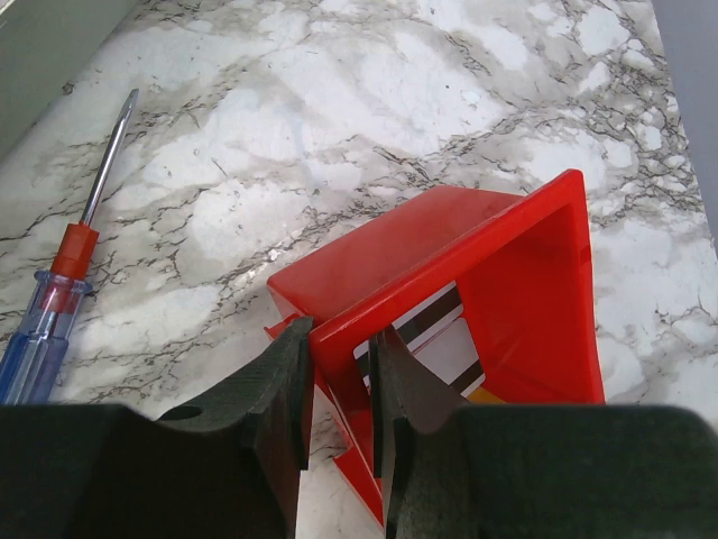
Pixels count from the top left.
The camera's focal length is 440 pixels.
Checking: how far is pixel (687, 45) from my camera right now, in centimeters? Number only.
38.7
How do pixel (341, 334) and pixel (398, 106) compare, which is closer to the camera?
pixel (341, 334)
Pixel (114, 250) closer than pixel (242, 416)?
no
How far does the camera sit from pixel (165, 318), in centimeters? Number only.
22.8
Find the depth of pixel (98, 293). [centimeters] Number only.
21.9
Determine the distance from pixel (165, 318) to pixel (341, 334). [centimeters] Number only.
13.8
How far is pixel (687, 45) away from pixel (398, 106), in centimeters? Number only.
29.8
